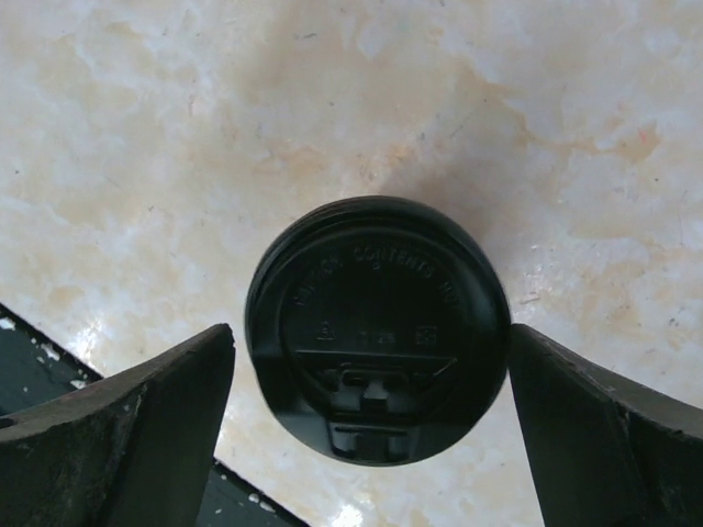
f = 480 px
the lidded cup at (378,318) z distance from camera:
14.5 cm.
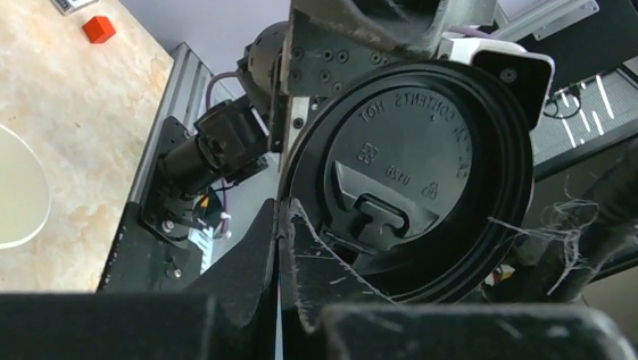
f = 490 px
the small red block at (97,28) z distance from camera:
57.6 cm.
